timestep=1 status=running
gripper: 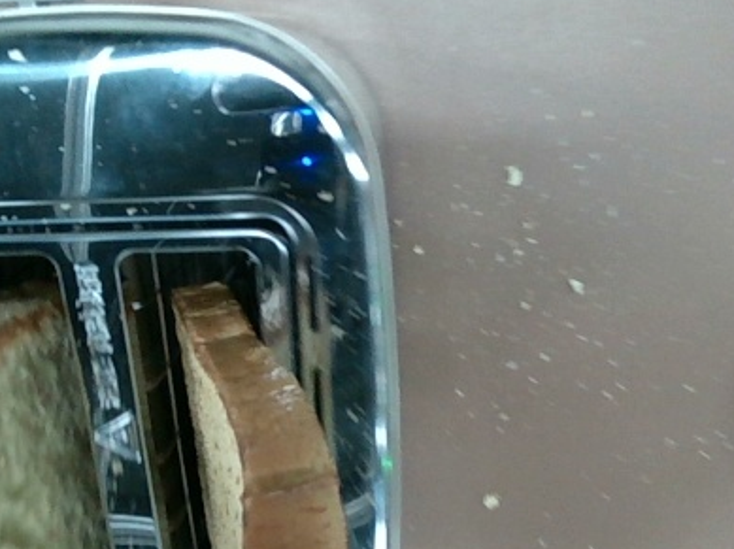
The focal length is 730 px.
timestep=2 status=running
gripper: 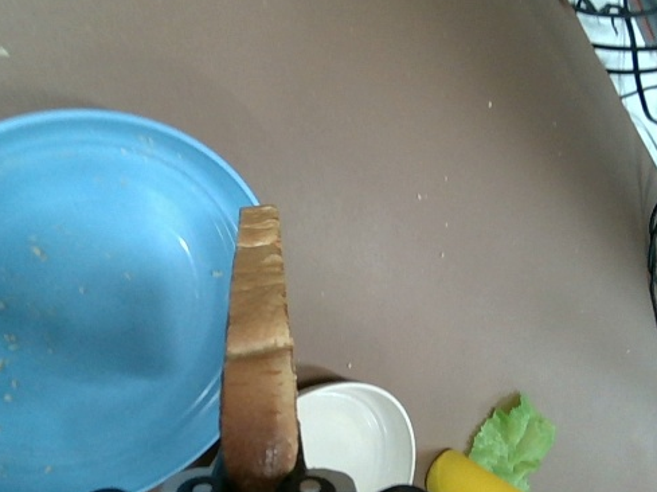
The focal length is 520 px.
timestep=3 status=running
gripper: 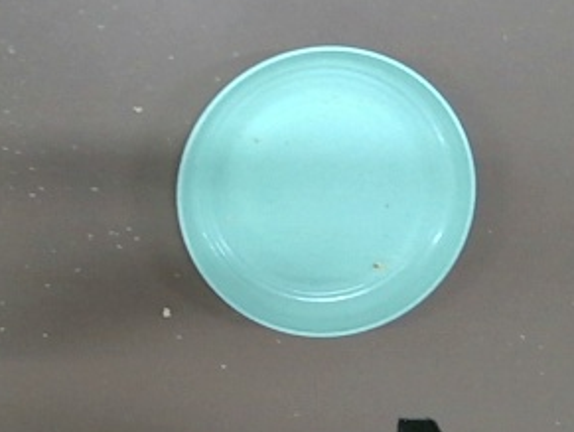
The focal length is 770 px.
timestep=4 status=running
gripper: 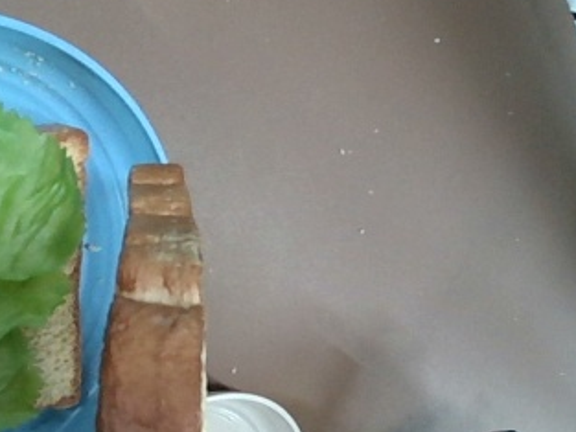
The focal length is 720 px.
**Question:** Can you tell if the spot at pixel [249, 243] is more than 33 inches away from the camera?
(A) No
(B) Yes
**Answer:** A

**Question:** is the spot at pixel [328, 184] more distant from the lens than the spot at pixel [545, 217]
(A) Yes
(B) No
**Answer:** B

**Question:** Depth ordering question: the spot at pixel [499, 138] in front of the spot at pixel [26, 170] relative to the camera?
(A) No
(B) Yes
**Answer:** A

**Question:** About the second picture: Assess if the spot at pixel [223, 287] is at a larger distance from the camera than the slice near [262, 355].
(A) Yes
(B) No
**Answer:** A

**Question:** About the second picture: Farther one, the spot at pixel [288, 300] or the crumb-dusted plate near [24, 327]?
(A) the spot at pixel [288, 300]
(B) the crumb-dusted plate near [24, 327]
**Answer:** A

